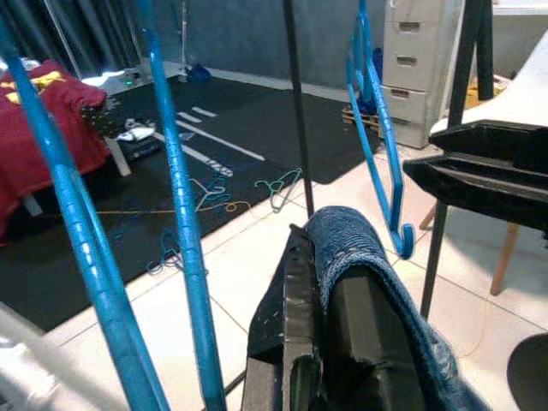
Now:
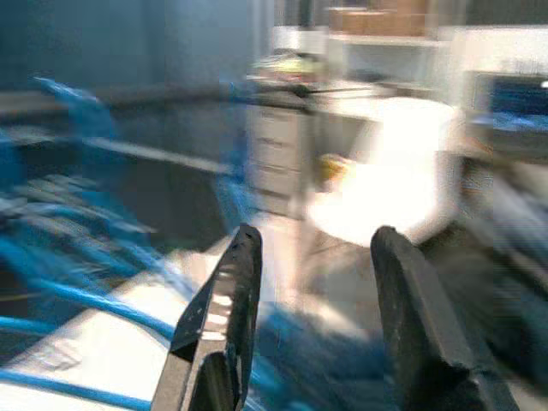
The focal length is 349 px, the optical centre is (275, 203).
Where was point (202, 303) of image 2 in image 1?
on the gripper
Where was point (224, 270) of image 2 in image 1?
on the gripper
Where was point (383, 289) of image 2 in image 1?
on the gripper
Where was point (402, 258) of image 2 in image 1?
on the gripper
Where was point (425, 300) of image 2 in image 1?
on the gripper
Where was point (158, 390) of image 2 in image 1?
on the gripper
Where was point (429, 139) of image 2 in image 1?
out of view
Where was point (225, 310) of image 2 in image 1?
on the gripper
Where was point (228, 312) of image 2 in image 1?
on the gripper
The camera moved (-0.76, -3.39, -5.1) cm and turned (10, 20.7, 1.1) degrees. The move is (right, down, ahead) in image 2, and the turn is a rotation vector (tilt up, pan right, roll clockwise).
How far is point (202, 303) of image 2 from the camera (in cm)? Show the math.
Same point in image 1: it moves with the camera, so can't triangulate
Depth ≈ 7.2 cm
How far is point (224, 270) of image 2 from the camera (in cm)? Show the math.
Same point in image 1: it moves with the camera, so can't triangulate
Depth ≈ 7.9 cm
